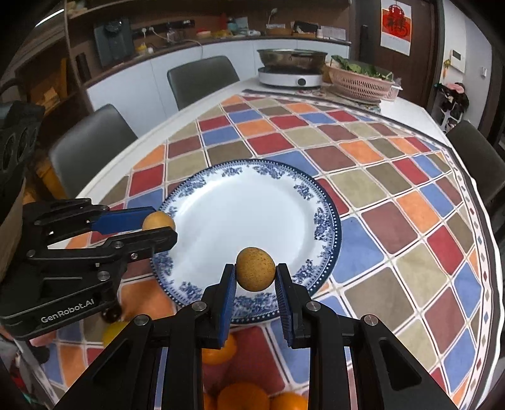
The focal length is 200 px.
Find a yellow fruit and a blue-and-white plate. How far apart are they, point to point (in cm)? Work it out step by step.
Yellow fruit: pixel (255, 265), depth ≈ 11.1 cm
Blue-and-white plate: pixel (234, 205), depth ≈ 23.6 cm
Difference in the image plane ≈ 4.9 cm
Depth difference = 23.6 − 11.1 = 12.5 cm
Total distance = √(difference in the image plane² + depth difference²) = √(4.9² + 12.5²) = 13.4 cm
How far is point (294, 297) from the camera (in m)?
0.086
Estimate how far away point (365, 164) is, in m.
0.279
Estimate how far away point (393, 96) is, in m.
0.539
